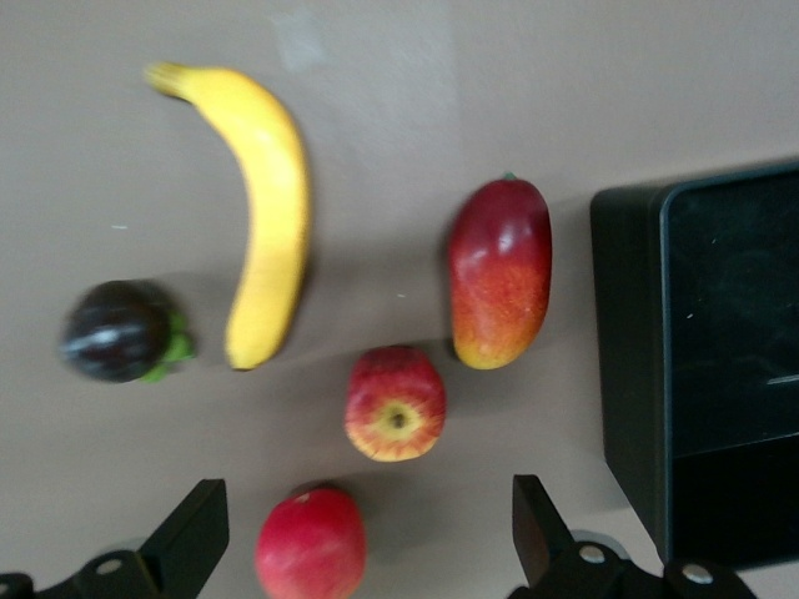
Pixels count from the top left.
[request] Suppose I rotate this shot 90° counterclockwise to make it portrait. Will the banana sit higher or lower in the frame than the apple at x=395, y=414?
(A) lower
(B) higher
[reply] A
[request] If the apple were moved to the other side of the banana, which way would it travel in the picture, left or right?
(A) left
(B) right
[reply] A
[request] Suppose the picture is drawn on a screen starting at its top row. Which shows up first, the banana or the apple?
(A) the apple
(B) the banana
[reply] B
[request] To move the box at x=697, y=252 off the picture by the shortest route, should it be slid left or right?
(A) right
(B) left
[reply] A
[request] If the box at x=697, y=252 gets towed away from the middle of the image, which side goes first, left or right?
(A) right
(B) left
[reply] A
